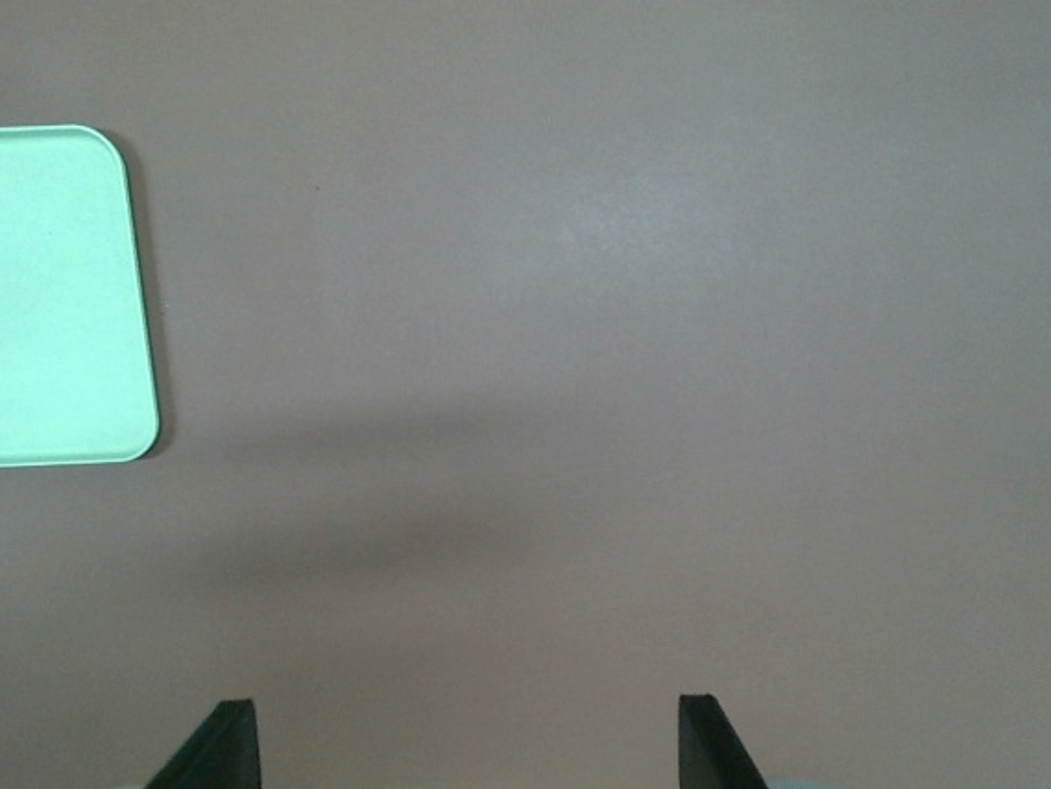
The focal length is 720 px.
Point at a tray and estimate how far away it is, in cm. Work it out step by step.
Position in the image: (37, 377)
Edge pixels: (27, 128), (40, 463)
Size in pixels = sqrt((40 - 27)^2 + (463 - 128)^2) = 335 px
True size ≈ 26.7 cm
Distance = focal length * true size / size in pixels = 720 * 26.7 / 335 = 57.4 cm
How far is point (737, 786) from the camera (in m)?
0.114
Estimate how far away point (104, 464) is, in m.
0.603
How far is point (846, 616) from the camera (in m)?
0.626
